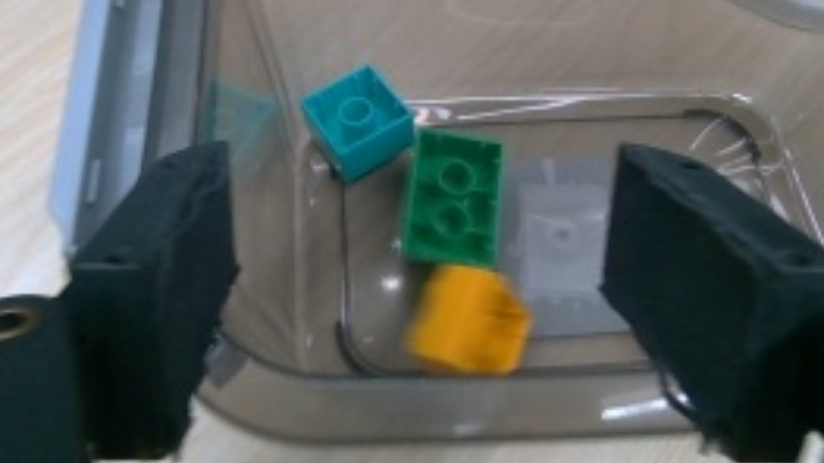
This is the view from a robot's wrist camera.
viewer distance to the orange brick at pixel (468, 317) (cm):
22.3
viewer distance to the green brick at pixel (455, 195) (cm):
24.0
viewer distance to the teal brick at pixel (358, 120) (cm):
25.8
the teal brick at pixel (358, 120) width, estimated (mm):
35
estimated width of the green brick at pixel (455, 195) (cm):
3.4
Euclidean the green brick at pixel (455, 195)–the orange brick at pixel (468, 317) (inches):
1.7
